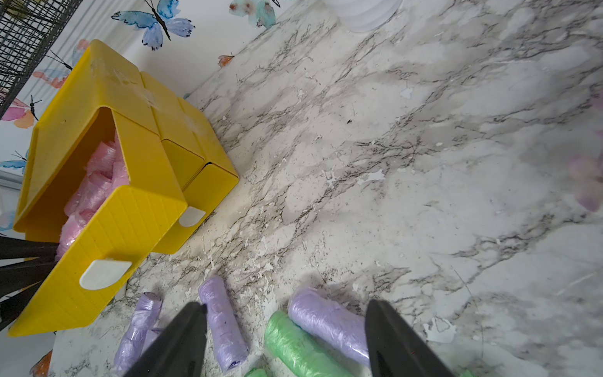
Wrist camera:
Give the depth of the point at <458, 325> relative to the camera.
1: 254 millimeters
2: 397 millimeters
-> 1: 254 millimeters
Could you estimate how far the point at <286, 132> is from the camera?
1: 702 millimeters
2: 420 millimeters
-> 2: 420 millimeters
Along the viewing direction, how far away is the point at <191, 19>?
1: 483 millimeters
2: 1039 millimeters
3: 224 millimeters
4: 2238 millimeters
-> 1: 483 millimeters
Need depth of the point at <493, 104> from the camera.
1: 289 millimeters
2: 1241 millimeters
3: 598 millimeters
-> 1: 289 millimeters
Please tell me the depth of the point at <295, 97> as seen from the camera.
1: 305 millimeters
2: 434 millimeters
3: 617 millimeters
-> 2: 434 millimeters
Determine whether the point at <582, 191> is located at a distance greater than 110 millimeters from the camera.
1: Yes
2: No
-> 1: Yes
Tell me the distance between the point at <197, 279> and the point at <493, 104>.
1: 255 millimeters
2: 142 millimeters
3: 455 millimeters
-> 3: 455 millimeters
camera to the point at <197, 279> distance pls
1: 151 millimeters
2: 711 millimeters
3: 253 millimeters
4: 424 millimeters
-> 4: 424 millimeters
